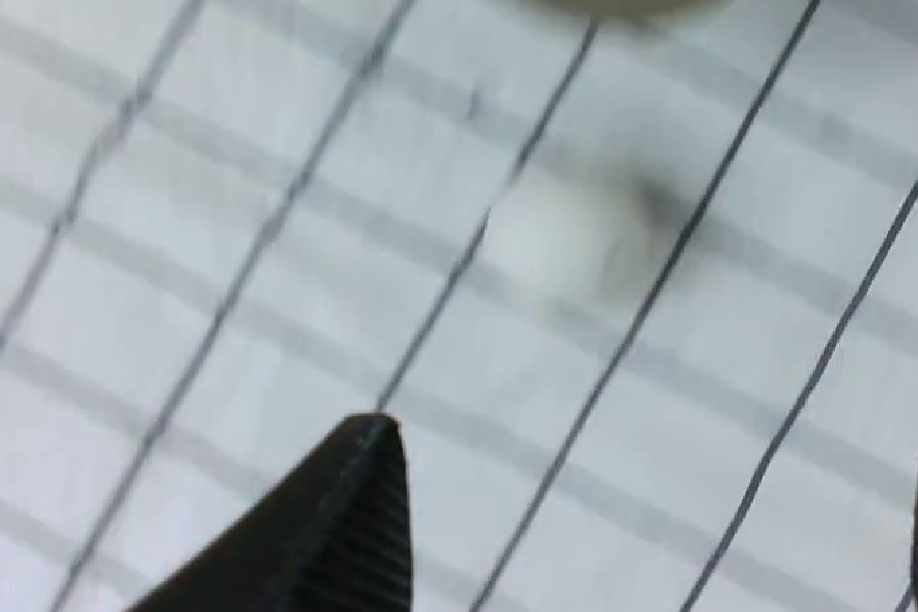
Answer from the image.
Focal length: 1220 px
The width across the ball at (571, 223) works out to 4.4 cm.
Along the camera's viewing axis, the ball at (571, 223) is 31.0 cm out.
